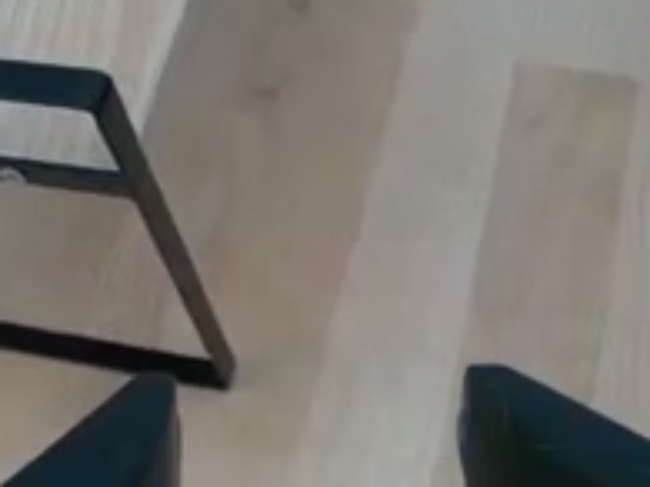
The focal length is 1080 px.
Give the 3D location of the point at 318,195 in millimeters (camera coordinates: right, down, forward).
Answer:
(-4, -20, 435)

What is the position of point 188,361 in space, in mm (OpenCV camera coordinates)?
(-52, 44, 402)

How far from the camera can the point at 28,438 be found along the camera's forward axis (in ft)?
1.30

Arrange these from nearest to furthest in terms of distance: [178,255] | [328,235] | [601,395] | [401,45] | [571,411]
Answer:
[571,411]
[178,255]
[601,395]
[328,235]
[401,45]

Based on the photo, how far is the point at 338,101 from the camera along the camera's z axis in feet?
1.50

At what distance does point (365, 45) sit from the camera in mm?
469

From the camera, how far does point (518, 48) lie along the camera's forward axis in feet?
1.51

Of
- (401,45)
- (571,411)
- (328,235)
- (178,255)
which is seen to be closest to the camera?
(571,411)

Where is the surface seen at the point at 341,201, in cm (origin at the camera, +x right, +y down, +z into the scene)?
(0.5, -1.7, 43.3)

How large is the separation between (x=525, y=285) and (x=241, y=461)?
12.2cm

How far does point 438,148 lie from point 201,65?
0.11 meters

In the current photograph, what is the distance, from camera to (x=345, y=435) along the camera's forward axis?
1.266 feet

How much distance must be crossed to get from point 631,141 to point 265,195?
0.14m

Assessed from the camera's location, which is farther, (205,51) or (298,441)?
(205,51)

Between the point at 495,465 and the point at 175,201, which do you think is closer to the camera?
the point at 495,465

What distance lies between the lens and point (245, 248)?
0.43m

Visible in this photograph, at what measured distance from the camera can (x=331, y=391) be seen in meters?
0.39

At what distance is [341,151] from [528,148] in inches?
2.90

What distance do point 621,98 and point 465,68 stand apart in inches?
2.49

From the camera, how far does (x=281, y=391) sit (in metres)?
0.40

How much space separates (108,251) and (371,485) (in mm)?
141

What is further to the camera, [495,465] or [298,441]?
[298,441]

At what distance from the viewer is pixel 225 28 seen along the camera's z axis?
48.2 centimetres
